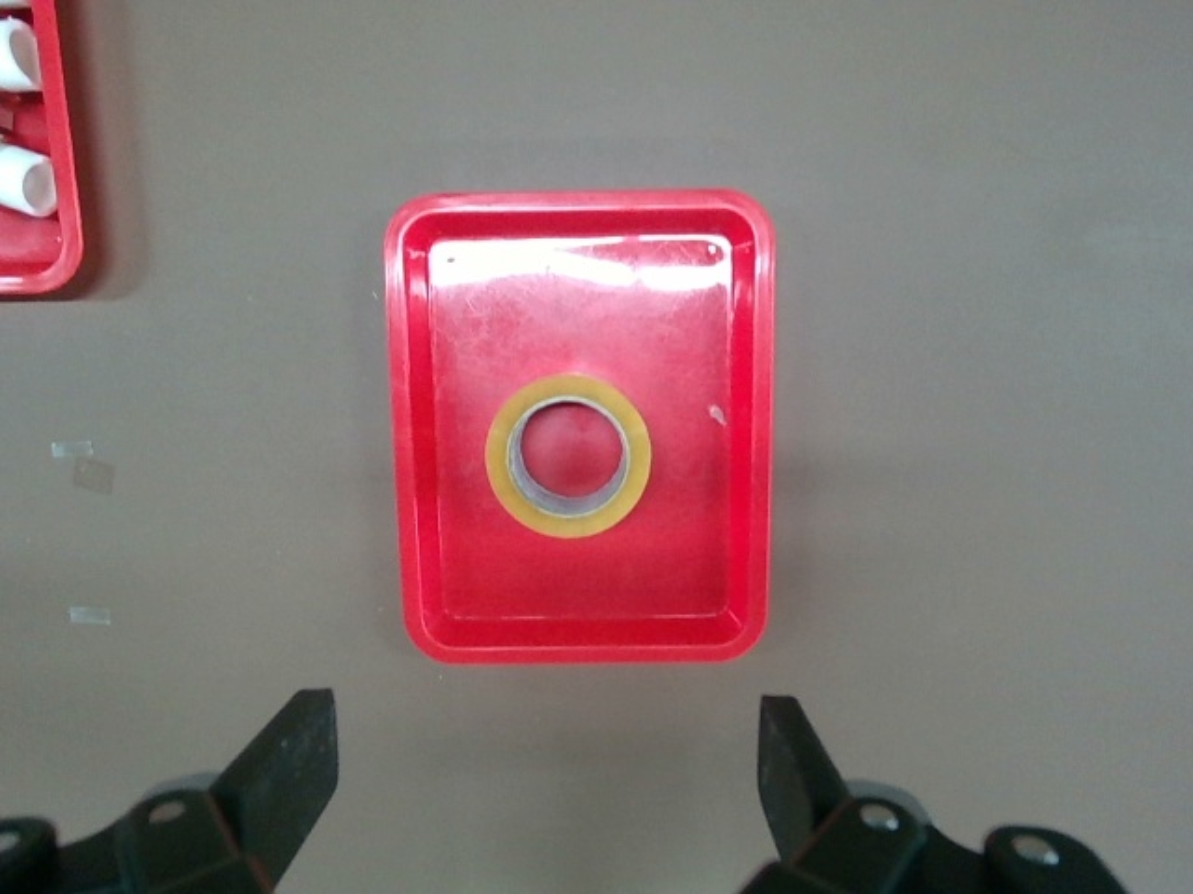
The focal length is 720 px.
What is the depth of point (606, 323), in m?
0.522
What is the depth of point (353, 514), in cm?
54.7
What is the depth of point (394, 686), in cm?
56.6
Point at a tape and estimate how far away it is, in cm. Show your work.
Pixel: (552, 513)
Endpoints: (487, 456), (651, 456)
Size in the image = 651 − 487 = 164 px
Physical size ≈ 11.1 cm
Distance from the camera = focal length × physical size / size in the image = 720 × 11.1 / 164 = 48.7 cm
